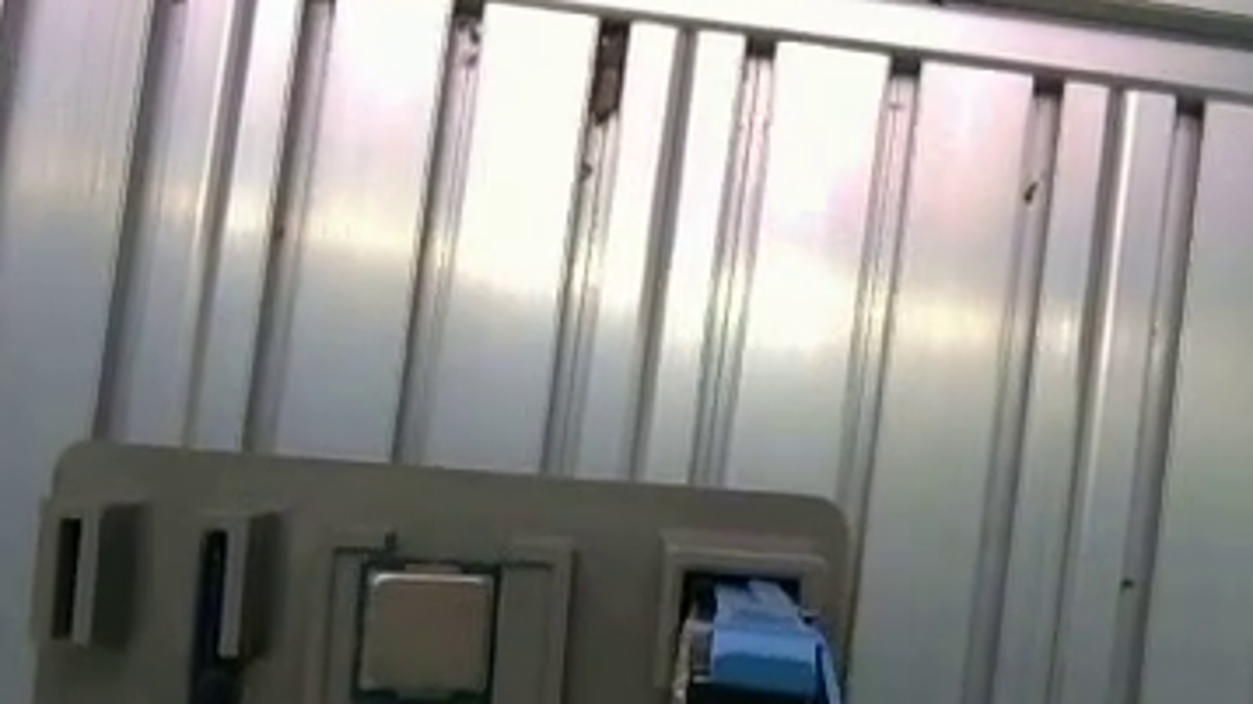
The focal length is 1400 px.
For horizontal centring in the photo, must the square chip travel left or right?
Right.
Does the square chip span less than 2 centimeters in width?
No.
